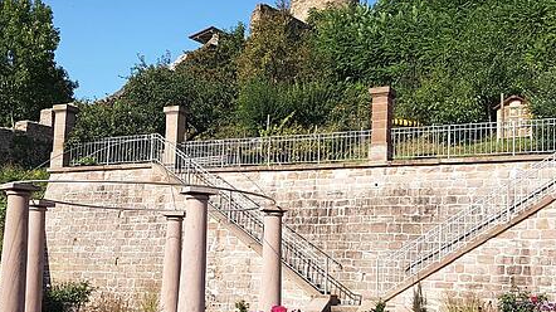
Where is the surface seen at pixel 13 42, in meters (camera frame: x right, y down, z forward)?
(-11.19, -4.79, 31.71)

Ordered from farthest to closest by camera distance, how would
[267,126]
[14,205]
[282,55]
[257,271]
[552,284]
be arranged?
[282,55]
[267,126]
[257,271]
[552,284]
[14,205]

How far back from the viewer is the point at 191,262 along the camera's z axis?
8.08 meters

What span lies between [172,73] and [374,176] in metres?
13.1

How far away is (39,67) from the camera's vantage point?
104 ft

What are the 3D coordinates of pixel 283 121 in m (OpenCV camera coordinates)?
(0.17, -1.05, 22.95)

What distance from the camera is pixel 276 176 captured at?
19236mm

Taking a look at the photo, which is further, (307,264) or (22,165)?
(22,165)

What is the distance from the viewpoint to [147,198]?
19.8 metres

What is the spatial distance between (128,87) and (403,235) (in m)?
14.7

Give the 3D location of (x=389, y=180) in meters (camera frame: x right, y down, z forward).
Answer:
(2.66, 0.59, 17.77)

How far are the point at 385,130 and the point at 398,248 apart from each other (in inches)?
113

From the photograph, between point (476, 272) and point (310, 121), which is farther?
point (310, 121)

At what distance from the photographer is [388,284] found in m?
16.8

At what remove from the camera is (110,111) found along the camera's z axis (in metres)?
27.5

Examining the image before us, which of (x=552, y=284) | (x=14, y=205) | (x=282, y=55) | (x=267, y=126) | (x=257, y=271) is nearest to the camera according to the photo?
(x=14, y=205)

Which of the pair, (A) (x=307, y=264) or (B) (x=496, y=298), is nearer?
(B) (x=496, y=298)

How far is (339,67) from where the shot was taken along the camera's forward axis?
95.5 ft

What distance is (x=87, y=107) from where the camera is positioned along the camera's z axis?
2873 cm

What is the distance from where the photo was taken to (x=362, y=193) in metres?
18.0

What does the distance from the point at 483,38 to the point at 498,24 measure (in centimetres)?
95

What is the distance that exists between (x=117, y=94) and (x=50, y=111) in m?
5.18

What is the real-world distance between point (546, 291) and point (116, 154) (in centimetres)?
1277
